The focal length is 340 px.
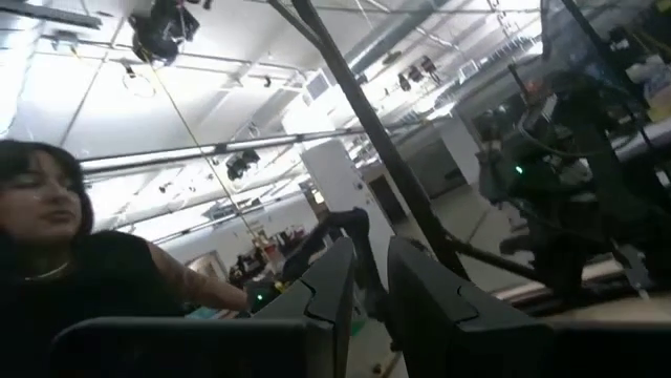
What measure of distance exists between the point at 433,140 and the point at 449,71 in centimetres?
88.9

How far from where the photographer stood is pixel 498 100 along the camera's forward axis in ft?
13.63

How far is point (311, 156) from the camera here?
15.806ft

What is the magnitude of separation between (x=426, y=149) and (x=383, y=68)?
4.030 ft

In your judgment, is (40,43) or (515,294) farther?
(40,43)

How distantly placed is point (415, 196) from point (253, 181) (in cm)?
441.7

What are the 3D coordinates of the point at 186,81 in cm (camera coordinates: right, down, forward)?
(-137.0, -99.7, 309.3)

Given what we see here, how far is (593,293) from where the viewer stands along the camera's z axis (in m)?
0.67

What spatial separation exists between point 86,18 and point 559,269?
270.2cm

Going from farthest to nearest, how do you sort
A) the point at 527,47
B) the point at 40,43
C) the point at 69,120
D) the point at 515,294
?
the point at 527,47 → the point at 69,120 → the point at 40,43 → the point at 515,294

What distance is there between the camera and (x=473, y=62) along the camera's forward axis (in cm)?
417.8

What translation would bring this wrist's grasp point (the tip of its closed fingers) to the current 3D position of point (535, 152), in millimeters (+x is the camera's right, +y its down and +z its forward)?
(291, -77, 406)

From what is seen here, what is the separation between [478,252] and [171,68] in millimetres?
2932

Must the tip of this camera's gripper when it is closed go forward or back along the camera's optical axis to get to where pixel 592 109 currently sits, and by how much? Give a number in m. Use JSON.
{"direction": "forward", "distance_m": 0.530}

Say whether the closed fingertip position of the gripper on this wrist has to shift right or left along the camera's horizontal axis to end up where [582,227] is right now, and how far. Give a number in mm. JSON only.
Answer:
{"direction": "right", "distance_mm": 354}

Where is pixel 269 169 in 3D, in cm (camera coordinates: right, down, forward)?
(-98.2, -31.6, 503.9)

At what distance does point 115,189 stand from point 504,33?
5.05 m

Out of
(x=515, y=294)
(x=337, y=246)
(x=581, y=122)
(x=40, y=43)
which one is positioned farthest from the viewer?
(x=40, y=43)

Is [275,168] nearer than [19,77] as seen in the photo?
No

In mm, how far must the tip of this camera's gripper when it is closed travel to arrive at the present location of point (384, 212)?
4733

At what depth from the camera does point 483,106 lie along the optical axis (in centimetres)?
422.9

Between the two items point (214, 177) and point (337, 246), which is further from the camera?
point (214, 177)

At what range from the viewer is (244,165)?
498.1 centimetres

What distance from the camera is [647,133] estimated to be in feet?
3.49

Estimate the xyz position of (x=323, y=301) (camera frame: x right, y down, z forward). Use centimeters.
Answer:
(-0.3, 2.1, 6.5)

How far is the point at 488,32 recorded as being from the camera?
13.283ft

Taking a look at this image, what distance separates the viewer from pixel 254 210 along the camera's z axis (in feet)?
16.28
